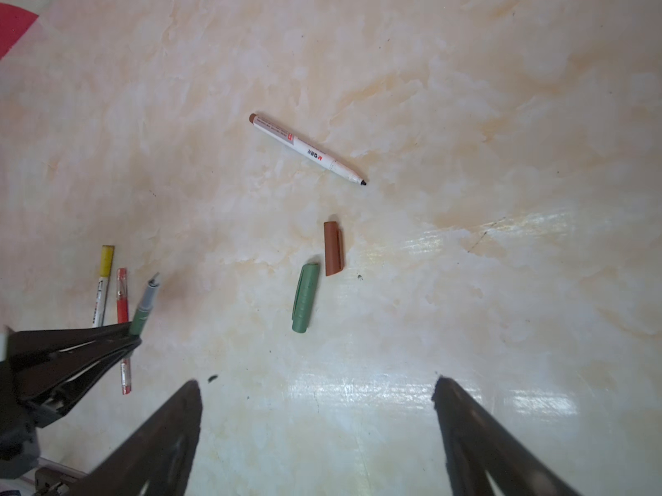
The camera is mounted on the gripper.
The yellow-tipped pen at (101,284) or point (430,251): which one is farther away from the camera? the yellow-tipped pen at (101,284)
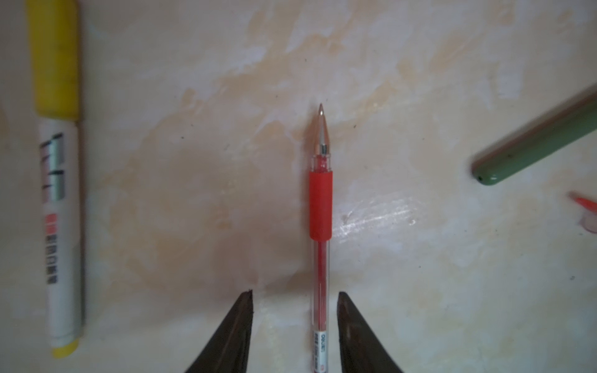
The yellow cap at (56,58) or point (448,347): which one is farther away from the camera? point (448,347)
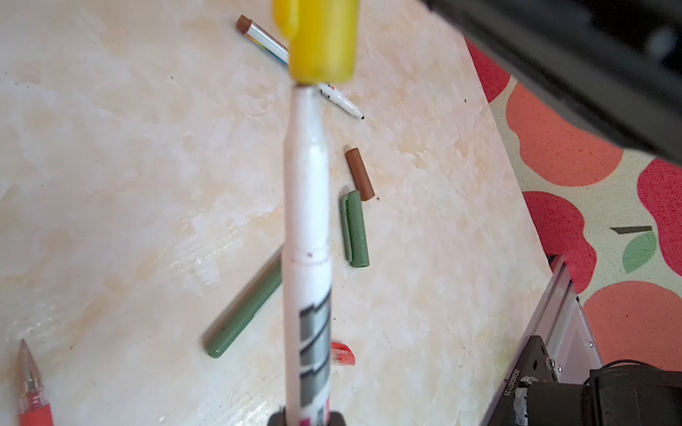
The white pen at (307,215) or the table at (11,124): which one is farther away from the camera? the table
